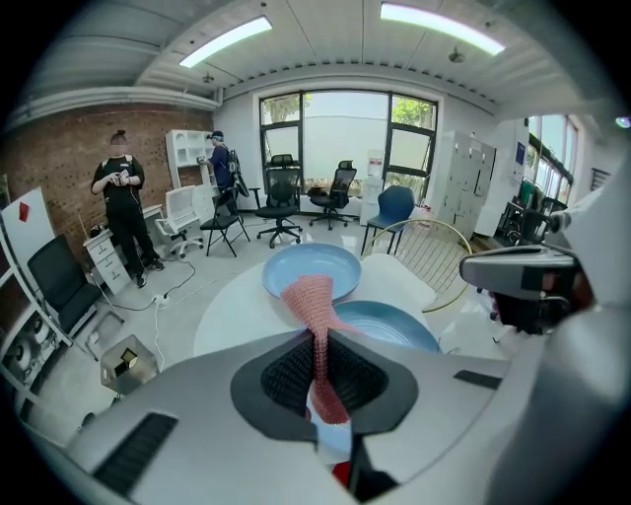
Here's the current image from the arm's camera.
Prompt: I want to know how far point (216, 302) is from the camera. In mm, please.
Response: About 314 mm from the camera.

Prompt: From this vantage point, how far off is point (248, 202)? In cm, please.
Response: Looks like 307.4 cm.

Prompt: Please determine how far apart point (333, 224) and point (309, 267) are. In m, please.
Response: Approximately 2.221 m.

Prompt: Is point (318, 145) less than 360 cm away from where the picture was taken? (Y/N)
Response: Y

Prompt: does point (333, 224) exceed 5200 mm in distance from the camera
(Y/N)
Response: N

